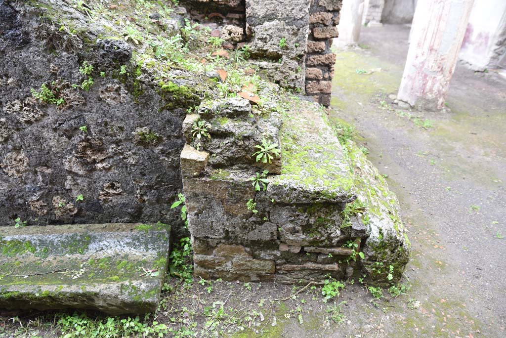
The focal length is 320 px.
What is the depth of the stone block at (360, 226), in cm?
241.6
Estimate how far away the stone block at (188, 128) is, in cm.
222.1
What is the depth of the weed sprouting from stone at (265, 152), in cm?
218.4
